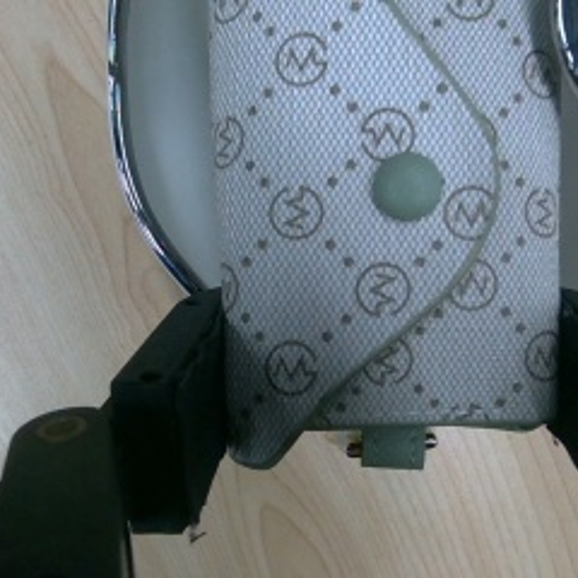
How much is the width of the snap button @ (408, 186)? [millimeters]
10 millimeters

Tell me the distance between the snap button @ (408, 186) and the grey monogram pouch @ (384, 227). [millimeters]
7 millimeters

